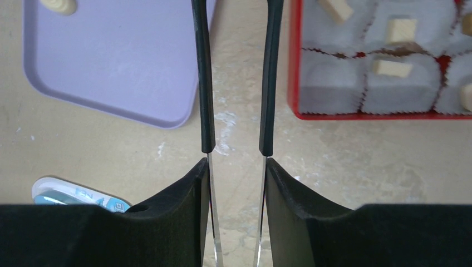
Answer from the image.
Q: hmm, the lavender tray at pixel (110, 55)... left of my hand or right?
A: left
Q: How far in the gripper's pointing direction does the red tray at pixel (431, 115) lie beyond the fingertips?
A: 9.7 cm
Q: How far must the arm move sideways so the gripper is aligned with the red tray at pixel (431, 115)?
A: right: 20.7 cm
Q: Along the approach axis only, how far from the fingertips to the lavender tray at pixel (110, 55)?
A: 18.4 cm
